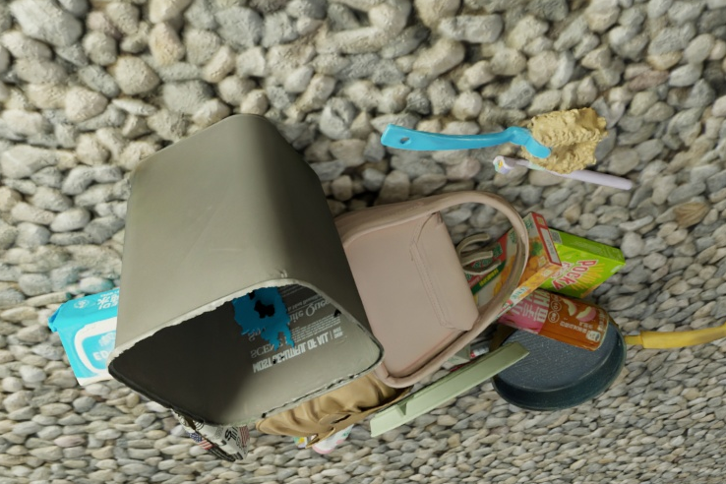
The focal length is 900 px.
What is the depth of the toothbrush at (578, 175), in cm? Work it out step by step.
Edges: (492, 163), (634, 187)
True size across the view ≈ 16.1 cm
Size in the image = √((634 - 492)² + (187 - 163)²) = 144 px
Depth = focal length · true size / size in the image = 900 · 16.1 / 144 = 100.6 cm
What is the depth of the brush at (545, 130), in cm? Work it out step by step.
Edges: (381, 143), (607, 123)
True size across the view ≈ 22.7 cm
Size in the image = √((607 - 381)² + (143 - 123)²) = 227 px
Depth = focal length · true size / size in the image = 900 · 22.7 / 227 = 90.0 cm
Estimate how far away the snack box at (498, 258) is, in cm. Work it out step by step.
Edges: (472, 291), (551, 238)
True size across the view ≈ 11.6 cm
Size in the image = √((551 - 472)² + (291 - 238)²) = 95 px
Depth = focal length · true size / size in the image = 900 · 11.6 / 95 = 109.9 cm
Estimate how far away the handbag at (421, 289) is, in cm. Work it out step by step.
Edges: (357, 291), (529, 246)
True size across the view ≈ 19.7 cm
Size in the image = √((529 - 357)² + (291 - 246)²) = 178 px
Depth = focal length · true size / size in the image = 900 · 19.7 / 178 = 99.6 cm
